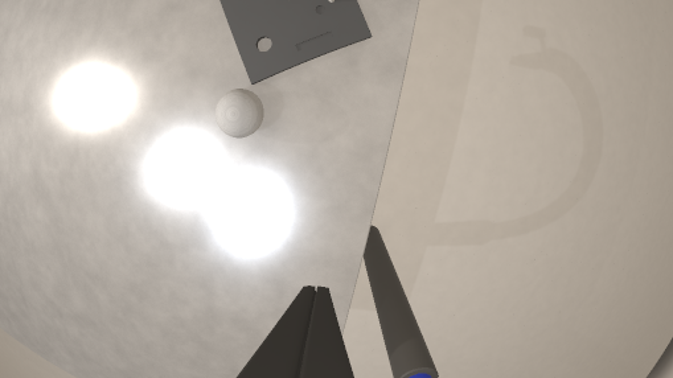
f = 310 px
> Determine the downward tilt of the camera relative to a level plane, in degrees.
74
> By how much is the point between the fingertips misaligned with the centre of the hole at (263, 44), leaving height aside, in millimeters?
166
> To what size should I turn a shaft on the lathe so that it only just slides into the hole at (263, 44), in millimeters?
21
